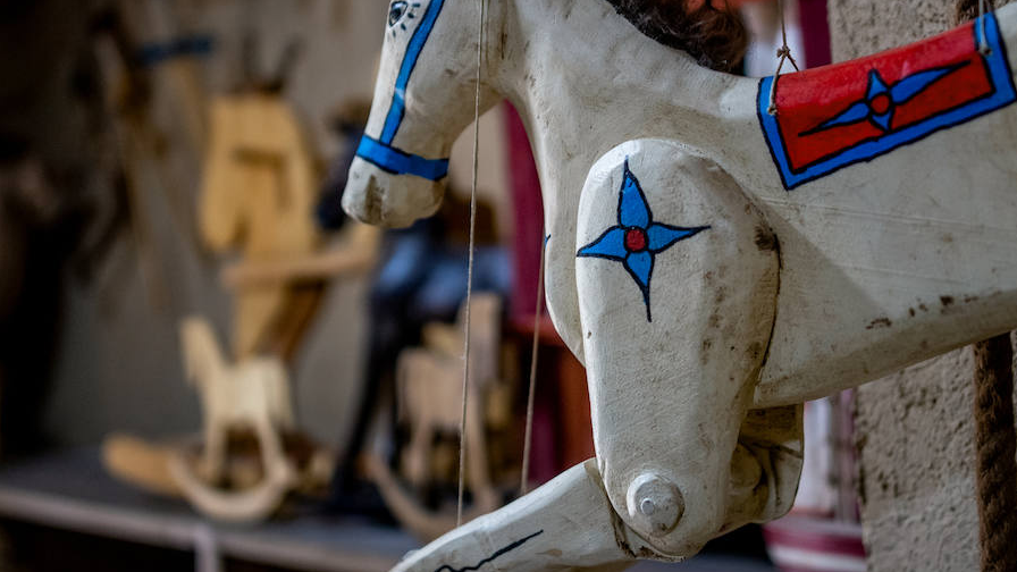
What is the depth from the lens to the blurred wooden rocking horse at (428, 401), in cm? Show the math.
Edge pixels: (475, 294), (453, 528)
True size parallel to the image plane ≈ 23.9 cm
Apparent size = √((475 - 453)² + (528 - 294)²) = 235 px
Focal length ≈ 1160 px
Depth = focal length · true size / apparent size = 1160 · 23.9 / 235 = 118.0 cm
